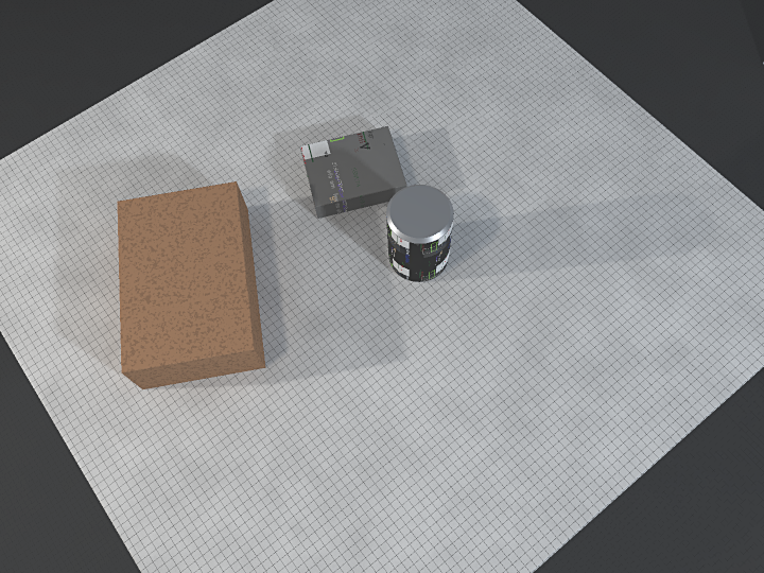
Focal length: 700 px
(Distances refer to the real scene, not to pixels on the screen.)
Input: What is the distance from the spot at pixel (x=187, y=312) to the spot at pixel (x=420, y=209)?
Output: 28.0 centimetres.
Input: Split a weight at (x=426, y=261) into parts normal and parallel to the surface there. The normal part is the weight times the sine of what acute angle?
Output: 0 degrees.
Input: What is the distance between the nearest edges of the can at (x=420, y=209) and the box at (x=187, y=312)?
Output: 16.4 centimetres.
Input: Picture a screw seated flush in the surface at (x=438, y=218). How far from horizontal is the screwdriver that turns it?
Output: 90 degrees.
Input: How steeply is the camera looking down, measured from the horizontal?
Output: 66 degrees.
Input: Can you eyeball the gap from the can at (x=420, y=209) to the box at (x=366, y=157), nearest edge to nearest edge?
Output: 4.8 centimetres.
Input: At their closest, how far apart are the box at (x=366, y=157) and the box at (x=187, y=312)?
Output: 8.4 centimetres.
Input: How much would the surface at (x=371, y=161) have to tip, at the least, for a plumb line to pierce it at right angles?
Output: 0 degrees.
